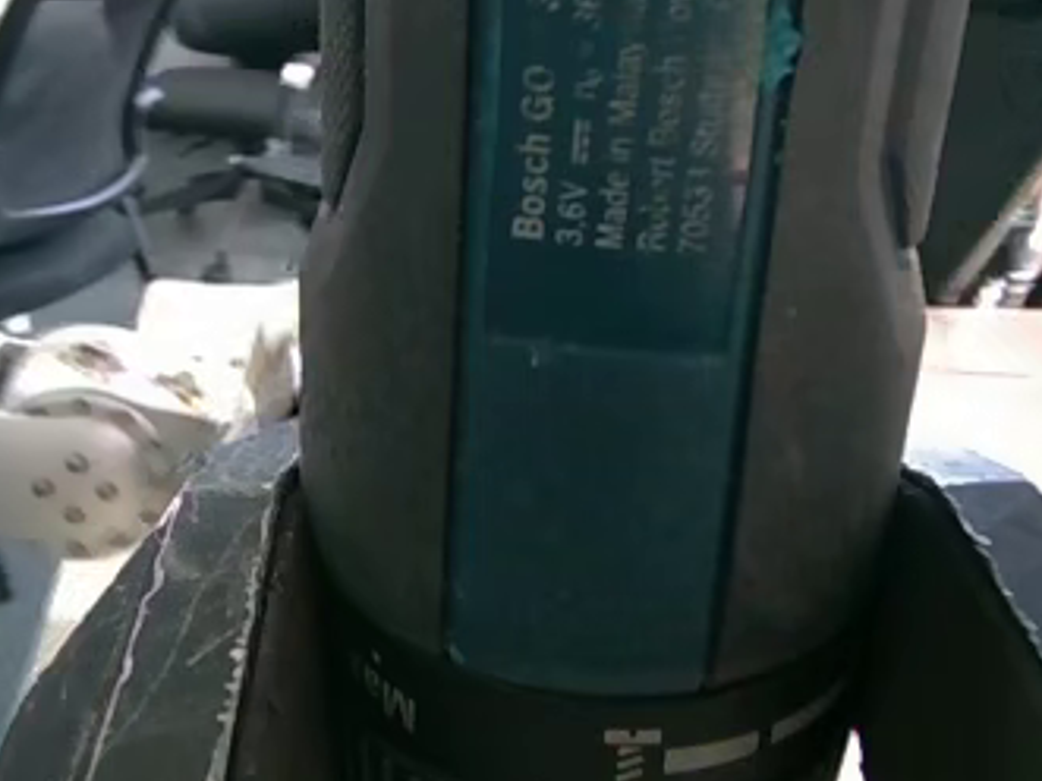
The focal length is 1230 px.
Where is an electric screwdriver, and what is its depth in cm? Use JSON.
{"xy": [643, 36], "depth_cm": 5.9}
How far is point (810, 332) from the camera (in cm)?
6.4
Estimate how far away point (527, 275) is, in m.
0.063
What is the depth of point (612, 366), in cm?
6.4
